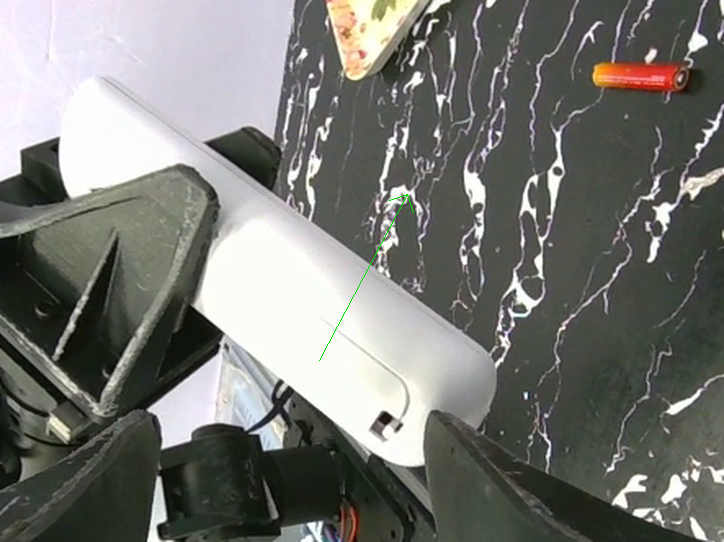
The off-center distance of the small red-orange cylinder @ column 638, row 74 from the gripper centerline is 15.0 cm to the right.
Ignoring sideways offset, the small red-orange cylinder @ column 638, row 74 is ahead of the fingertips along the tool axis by 18.8 cm.
